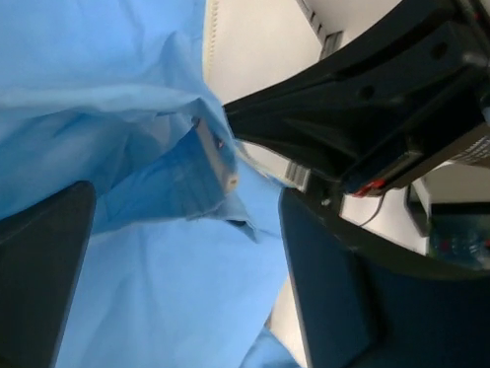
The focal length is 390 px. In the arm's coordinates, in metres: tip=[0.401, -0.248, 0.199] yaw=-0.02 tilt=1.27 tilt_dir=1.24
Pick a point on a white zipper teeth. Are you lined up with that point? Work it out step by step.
White zipper teeth: pixel (210, 23)
Going straight down, the gripper lands at: (13, 217)
Offset right in the image ≈ 0.053 m
Offset up in the image ≈ 0.116 m
Image right, in the arm's axes = (cos(yaw), sin(yaw)) = (cos(-0.02), sin(-0.02)) = (1.000, -0.020)
Image up, in the arm's axes = (-sin(yaw), cos(yaw)) = (0.020, 1.000)
Move = offset right × image right + offset up × image up = 0.053 × (1.000, -0.020) + 0.116 × (0.020, 1.000) = (0.055, 0.115) m
Target = tip + move = (0.401, -0.248) + (0.055, 0.115) = (0.456, -0.133) m
Length of the move = √(0.055² + 0.115²) = 0.127 m
Lined up (within 0.02 m)? 0.127 ≥ 0.02, so no
